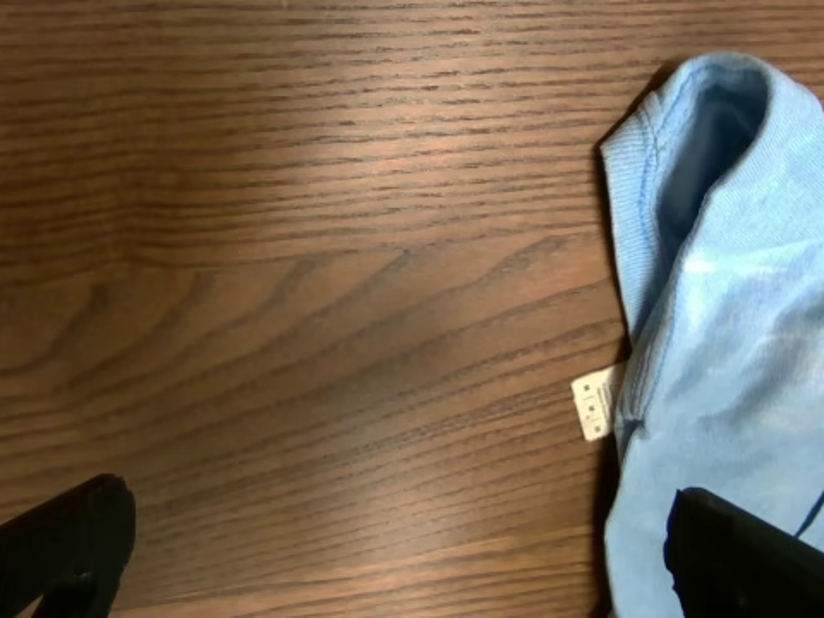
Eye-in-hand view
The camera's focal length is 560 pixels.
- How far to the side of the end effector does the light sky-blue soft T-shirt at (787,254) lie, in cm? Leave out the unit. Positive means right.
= +12.9
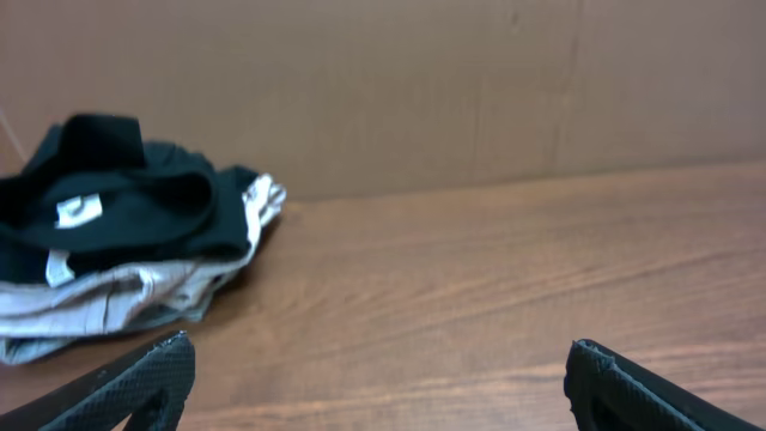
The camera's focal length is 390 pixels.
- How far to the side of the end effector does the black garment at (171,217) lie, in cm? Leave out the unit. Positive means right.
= -17.6
